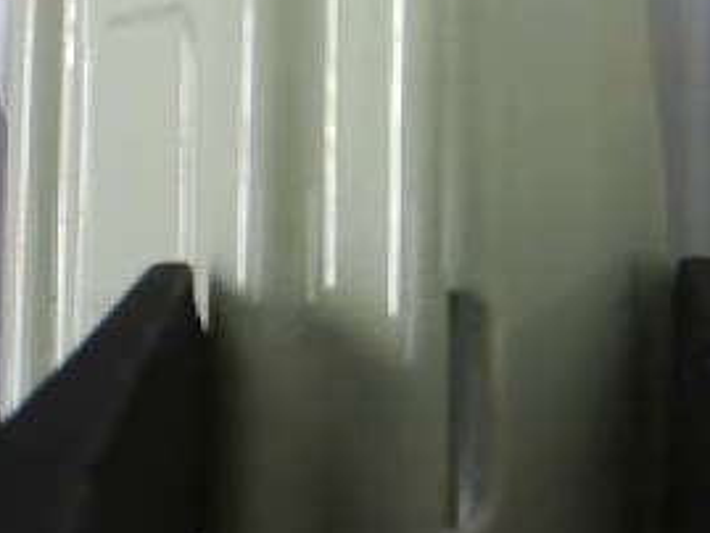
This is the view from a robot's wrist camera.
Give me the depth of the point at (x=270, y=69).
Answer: 105 millimeters.
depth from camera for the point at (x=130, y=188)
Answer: 142 millimeters.
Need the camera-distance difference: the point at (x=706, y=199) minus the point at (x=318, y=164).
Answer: 39 millimeters.
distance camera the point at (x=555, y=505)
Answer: 102 millimeters.
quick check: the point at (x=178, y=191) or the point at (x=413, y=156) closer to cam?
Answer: The point at (x=413, y=156).
